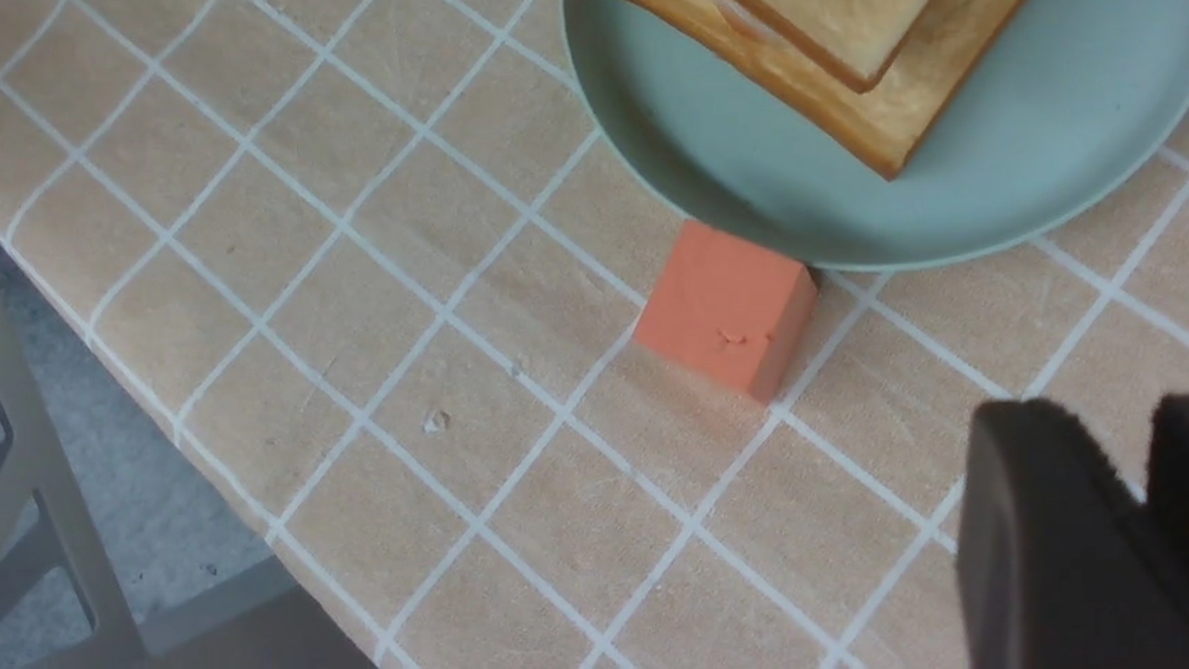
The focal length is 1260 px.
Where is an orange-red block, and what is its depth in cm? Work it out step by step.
Location: (727, 325)
Edge pixels: (658, 277), (799, 342)
Size in pixels = √((799 - 658)² + (342 - 277)²) = 155 px
True size ≈ 4.3 cm
Depth = focal length · true size / size in pixels = 1260 · 4.3 / 155 = 35.0 cm
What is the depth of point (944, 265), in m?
0.327
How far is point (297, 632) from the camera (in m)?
0.596
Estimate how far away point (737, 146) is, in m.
0.372
